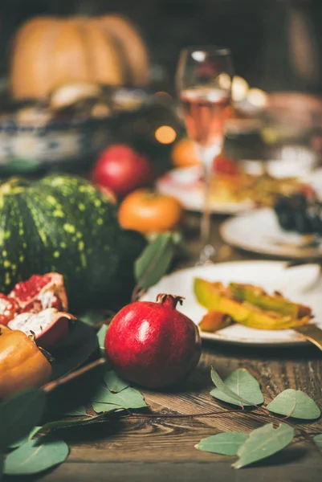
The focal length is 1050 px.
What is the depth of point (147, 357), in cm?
86.5
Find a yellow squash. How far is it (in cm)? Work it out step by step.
Location: (244, 308)
Edge pixels: (194, 291), (303, 324)
Size in pixels = √((303 − 194)² + (324 − 291)²) = 114 px
Actual size ≈ 10.5 cm
Distance = focal length × actual size ÷ size in pixels = 1050 × 10.5 ÷ 114 = 96.7 cm
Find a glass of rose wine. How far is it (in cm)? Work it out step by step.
Location: (205, 115)
Edge pixels: (205, 47), (206, 261)
Size in pixels = √((206 − 205)² + (261 − 47)²) = 214 px
Actual size ≈ 24.0 cm
Distance = focal length × actual size ÷ size in pixels = 1050 × 24.0 ÷ 214 = 117.8 cm
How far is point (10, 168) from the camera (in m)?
1.298
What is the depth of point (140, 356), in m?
0.866
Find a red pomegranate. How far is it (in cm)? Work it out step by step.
Location: (152, 343)
Edge pixels: (105, 337), (200, 349)
Size in pixels = √((200 − 105)² + (349 − 337)²) = 96 px
Actual size ≈ 7.9 cm
Distance = focal length × actual size ÷ size in pixels = 1050 × 7.9 ÷ 96 = 86.4 cm
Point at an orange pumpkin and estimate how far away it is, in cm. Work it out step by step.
Location: (75, 54)
Edge pixels: (11, 60), (146, 49)
Size in pixels = √((146 − 11)² + (60 − 49)²) = 135 px
Actual size ≈ 24.2 cm
Distance = focal length × actual size ÷ size in pixels = 1050 × 24.2 ÷ 135 = 188.2 cm
